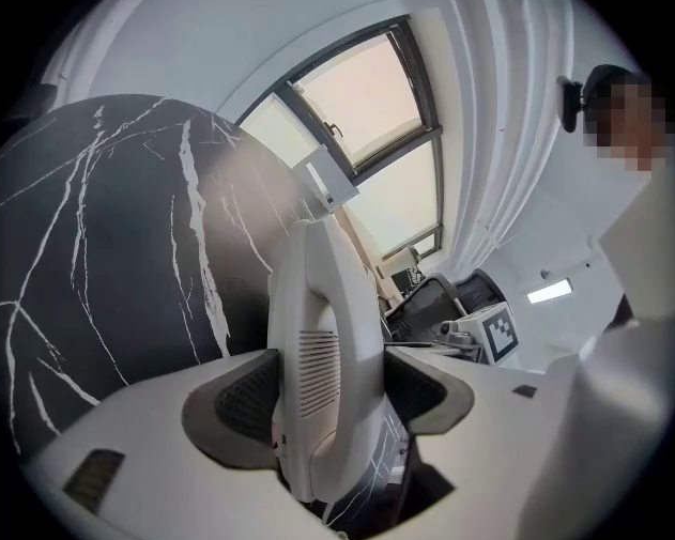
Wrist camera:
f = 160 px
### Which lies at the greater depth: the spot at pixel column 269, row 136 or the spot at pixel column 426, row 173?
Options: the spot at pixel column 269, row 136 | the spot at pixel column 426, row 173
the spot at pixel column 426, row 173

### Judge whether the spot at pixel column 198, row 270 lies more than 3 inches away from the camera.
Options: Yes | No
Yes

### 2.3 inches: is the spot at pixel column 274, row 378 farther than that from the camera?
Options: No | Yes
Yes

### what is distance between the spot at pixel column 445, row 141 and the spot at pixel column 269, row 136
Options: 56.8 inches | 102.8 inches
56.8 inches

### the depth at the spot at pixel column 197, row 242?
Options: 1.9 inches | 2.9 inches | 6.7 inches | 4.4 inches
4.4 inches

